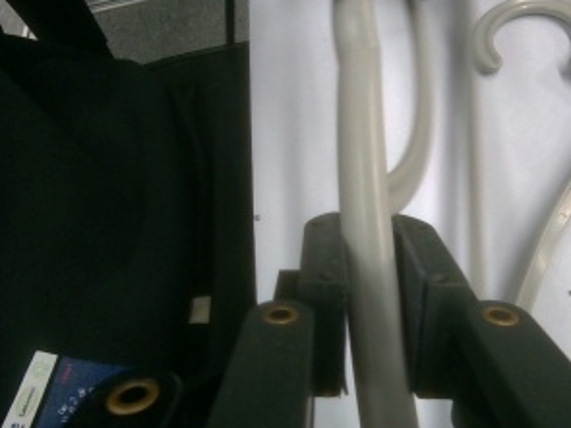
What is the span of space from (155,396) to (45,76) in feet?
1.166

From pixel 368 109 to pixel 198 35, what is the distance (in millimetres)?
1232

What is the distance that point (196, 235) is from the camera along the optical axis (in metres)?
0.292

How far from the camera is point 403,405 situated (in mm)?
81

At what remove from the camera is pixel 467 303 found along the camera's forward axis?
0.071 metres

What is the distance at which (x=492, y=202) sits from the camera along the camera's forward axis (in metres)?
0.188

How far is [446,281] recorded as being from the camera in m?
0.075

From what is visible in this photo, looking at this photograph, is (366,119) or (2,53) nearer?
(366,119)

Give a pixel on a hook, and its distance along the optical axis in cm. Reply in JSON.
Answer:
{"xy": [537, 8], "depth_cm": 21.9}

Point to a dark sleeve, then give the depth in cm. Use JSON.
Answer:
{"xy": [62, 227], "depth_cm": 25.7}

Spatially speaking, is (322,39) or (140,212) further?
(140,212)

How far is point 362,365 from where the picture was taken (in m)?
0.086

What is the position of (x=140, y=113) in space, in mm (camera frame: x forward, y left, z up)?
(334, 110, 77)

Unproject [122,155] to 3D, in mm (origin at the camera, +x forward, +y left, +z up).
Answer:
(305, 112, 40)

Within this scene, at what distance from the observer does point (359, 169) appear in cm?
9.8

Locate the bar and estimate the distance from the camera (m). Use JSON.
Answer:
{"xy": [362, 181], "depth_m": 0.097}

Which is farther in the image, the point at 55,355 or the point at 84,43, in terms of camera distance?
the point at 84,43

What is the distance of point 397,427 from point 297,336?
3.6 cm

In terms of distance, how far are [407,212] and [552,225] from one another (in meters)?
0.063

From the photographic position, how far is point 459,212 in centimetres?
19.0
